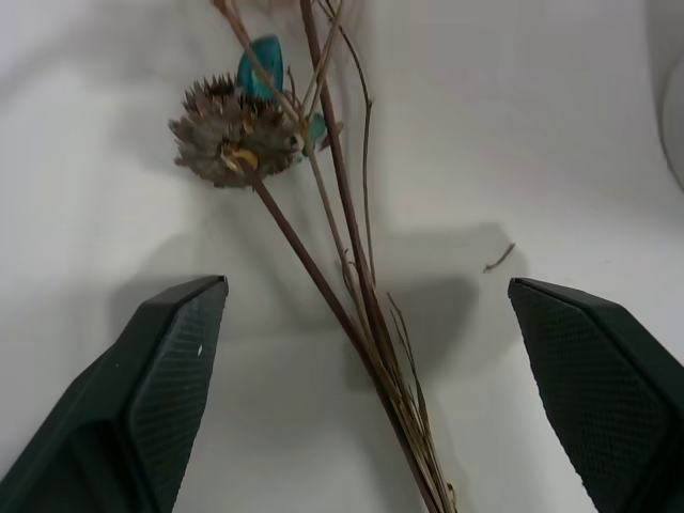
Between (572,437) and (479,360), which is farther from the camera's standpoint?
(479,360)

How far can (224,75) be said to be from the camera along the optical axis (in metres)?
0.116

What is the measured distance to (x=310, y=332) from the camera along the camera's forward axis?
0.108 metres

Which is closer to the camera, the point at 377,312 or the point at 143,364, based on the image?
the point at 143,364

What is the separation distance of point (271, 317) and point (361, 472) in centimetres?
4.4

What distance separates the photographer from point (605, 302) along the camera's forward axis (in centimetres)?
7.7

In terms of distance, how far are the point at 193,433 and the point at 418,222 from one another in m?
0.074

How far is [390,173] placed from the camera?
0.382 ft

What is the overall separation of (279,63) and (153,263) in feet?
0.199

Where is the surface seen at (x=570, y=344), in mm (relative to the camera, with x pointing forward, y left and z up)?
(79, -43, -16)

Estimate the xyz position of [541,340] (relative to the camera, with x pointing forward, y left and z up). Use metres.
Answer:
(0.091, -0.043, -0.018)

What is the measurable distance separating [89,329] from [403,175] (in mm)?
91

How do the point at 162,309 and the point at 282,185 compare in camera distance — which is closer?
the point at 162,309

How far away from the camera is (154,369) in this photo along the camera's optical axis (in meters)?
0.064

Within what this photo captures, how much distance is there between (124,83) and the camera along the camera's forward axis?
0.113 m

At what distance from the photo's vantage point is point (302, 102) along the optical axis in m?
0.107

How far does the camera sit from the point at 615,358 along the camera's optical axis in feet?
0.221

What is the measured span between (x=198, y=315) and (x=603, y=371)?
7.3 cm

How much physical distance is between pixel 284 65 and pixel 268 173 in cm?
3.4

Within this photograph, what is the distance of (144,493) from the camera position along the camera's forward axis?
0.063m

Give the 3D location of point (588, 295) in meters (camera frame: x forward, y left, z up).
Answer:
(0.082, -0.048, -0.007)
